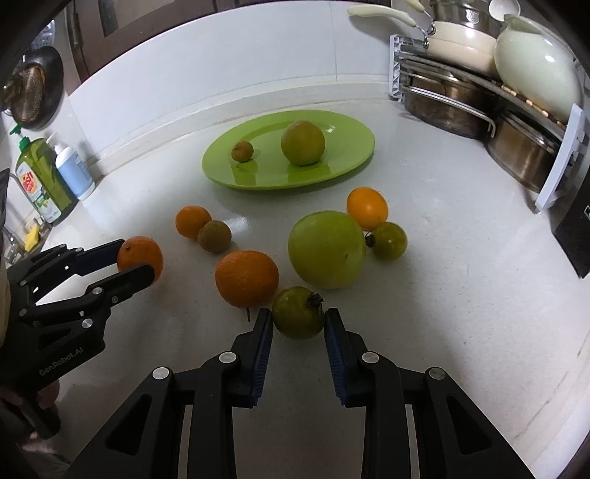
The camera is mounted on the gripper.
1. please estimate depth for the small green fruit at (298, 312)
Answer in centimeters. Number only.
11.1
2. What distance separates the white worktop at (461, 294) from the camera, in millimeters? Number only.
138
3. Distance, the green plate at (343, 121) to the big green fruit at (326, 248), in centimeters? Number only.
25.7
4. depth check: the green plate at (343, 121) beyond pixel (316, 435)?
Yes.
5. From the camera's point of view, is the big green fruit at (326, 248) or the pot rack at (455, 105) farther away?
pot rack
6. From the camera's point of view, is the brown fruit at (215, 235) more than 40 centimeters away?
No.
